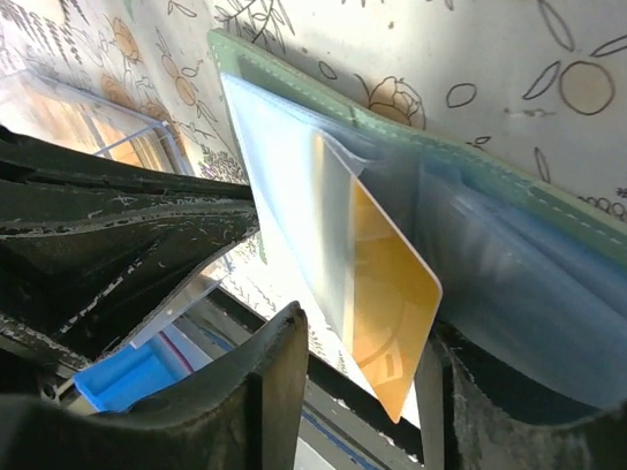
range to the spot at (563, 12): 75 millimetres
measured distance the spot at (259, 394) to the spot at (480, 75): 71 millimetres
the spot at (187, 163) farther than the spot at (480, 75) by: 144 millimetres
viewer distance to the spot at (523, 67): 85 millimetres
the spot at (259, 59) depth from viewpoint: 140 millimetres
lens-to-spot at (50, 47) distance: 292 millimetres
